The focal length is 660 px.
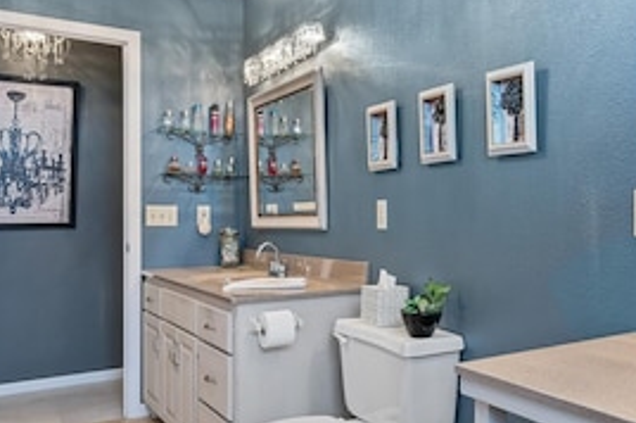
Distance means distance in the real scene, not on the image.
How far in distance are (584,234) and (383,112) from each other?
112 centimetres

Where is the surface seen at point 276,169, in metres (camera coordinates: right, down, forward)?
(-0.18, -0.21, 3.55)

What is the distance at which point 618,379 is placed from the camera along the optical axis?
1114mm

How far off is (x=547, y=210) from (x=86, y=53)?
3.66m

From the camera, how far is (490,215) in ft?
6.59

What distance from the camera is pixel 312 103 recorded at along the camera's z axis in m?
3.14

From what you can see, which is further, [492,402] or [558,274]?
[558,274]

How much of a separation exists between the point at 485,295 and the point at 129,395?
2.46 meters

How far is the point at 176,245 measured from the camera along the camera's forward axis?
13.0ft

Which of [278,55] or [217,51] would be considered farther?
[217,51]

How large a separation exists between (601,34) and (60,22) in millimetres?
3000

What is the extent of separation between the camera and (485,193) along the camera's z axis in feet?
6.66

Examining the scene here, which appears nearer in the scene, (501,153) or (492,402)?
(492,402)

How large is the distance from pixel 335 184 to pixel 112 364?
2498 millimetres

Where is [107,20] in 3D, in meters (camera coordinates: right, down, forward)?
(-1.05, -1.01, 3.89)

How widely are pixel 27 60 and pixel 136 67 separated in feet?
2.90

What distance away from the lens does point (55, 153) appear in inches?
181

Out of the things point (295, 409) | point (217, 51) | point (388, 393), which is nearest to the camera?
point (388, 393)

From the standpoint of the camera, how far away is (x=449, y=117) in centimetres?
215

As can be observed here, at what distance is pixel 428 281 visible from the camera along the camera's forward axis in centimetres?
233

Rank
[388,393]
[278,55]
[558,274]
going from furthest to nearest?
[278,55] → [388,393] → [558,274]

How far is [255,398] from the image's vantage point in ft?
8.18

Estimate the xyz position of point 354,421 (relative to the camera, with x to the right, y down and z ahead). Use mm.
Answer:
(143, 726, 2299)
